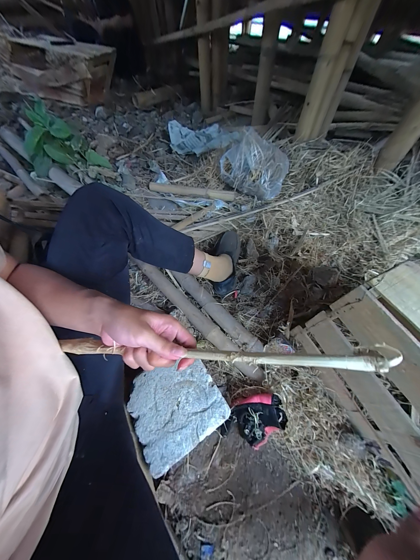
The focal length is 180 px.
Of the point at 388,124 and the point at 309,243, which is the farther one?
the point at 388,124

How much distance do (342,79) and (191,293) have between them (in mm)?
1318

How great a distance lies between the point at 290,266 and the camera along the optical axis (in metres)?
0.725

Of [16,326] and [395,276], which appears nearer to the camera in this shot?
[16,326]

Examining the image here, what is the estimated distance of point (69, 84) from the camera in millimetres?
1354

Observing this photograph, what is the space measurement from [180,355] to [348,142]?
50.89 inches

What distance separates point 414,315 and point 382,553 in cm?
26.6

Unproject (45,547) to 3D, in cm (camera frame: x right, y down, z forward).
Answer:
(-20.5, 33.3, 22.7)

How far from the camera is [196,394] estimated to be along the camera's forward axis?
428 millimetres

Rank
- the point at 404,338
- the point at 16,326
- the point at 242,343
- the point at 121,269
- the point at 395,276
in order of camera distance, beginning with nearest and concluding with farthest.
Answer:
the point at 16,326 < the point at 404,338 < the point at 395,276 < the point at 121,269 < the point at 242,343

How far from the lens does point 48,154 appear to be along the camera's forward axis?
859 millimetres

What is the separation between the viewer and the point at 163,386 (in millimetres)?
432

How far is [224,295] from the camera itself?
2.235 feet

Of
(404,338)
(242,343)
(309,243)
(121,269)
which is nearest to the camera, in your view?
(404,338)

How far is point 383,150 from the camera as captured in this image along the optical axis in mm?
823

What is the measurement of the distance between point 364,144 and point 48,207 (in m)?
1.430

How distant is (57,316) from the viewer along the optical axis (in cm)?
27.9

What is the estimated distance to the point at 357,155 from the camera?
0.882 meters

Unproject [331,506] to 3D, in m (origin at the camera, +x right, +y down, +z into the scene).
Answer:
(0.271, 0.507, 0.408)

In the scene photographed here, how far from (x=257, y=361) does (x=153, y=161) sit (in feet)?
4.030

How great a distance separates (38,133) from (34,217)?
0.473m

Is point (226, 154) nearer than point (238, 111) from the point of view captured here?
Yes

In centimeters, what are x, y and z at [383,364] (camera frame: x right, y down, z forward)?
(18.1, 8.8, 19.0)
